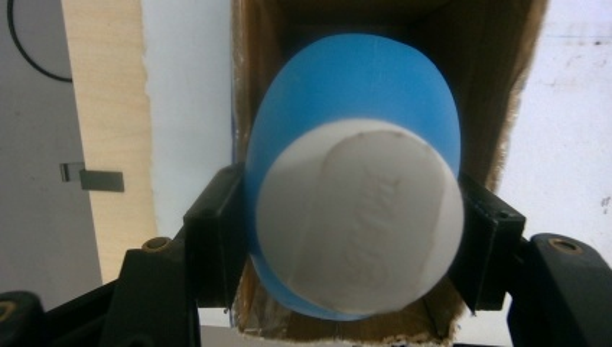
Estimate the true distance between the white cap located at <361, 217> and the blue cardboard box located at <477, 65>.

approximately 10.0 centimeters

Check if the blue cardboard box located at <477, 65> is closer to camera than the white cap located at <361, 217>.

no

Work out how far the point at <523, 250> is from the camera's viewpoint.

approximately 7.2 centimeters

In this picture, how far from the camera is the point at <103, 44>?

approximately 28.3 centimeters

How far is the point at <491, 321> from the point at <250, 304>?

approximately 28.9 centimeters

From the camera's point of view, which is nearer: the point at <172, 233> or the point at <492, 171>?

the point at <492, 171>

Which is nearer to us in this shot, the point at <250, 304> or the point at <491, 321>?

the point at <250, 304>

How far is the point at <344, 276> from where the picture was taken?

approximately 7.0 centimeters

